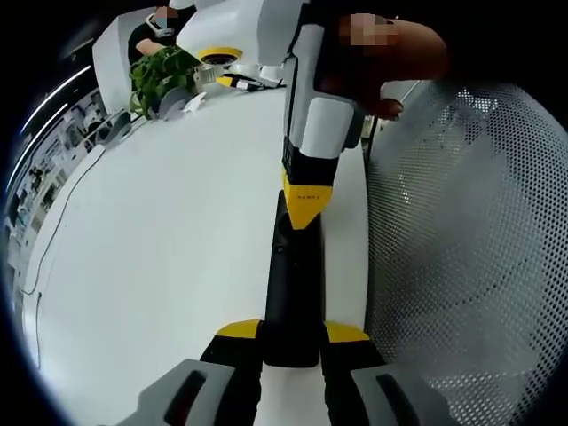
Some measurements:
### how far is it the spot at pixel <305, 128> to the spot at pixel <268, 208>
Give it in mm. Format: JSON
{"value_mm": 104}

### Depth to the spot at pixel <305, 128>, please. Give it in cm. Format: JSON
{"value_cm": 8.1}

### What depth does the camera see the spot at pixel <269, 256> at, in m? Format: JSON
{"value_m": 0.148}

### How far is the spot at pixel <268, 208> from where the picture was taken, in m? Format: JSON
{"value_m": 0.176}

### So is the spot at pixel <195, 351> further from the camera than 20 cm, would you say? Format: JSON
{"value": false}

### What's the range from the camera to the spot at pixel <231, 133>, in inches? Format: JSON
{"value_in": 10.8}

